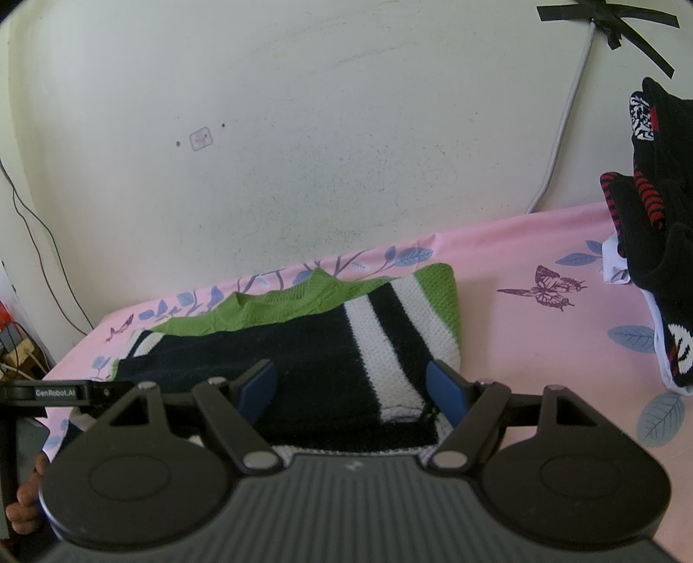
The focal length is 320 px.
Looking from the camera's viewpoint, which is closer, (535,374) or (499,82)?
(535,374)

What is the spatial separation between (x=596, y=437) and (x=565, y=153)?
31.9cm

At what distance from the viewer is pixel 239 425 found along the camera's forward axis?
70 millimetres

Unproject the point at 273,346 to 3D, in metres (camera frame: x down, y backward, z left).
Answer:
(0.041, -0.243, 0.064)

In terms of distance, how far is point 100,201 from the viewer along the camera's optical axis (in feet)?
1.236

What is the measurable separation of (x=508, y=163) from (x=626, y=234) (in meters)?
0.163

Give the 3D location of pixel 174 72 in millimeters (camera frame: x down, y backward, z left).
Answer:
(-265, -273, 218)

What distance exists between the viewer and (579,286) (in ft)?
0.673

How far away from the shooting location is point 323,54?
25.6 centimetres

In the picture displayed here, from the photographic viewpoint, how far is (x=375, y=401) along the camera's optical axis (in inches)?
6.62

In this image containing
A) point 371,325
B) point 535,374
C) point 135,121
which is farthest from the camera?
point 135,121

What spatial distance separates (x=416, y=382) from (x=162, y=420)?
0.439ft

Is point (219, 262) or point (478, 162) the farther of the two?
point (219, 262)

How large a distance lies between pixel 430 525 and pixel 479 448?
25mm

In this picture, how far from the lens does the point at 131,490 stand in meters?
0.042

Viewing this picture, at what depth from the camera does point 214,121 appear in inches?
12.11

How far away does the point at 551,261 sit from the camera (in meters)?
0.244

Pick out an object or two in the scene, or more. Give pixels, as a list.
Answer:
- grey cable [563, 122]
